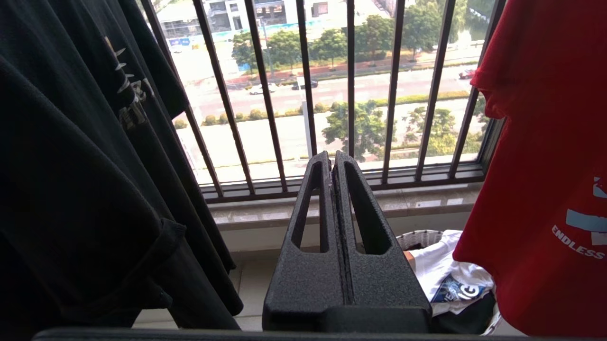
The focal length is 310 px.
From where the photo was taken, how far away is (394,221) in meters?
1.196

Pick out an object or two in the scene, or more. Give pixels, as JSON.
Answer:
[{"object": "laundry basket", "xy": [419, 238]}]

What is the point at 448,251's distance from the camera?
93.2cm
